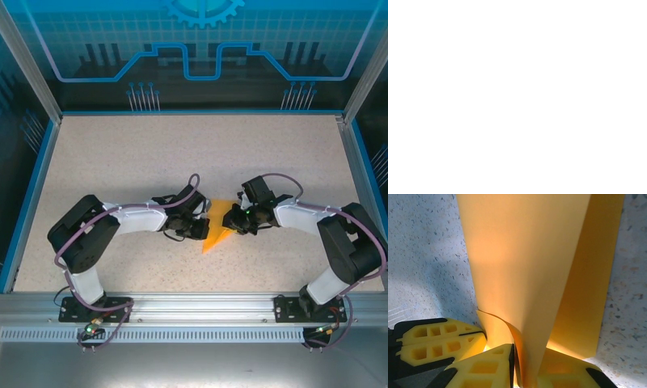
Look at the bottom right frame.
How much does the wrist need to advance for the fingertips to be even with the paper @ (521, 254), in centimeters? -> 2.0
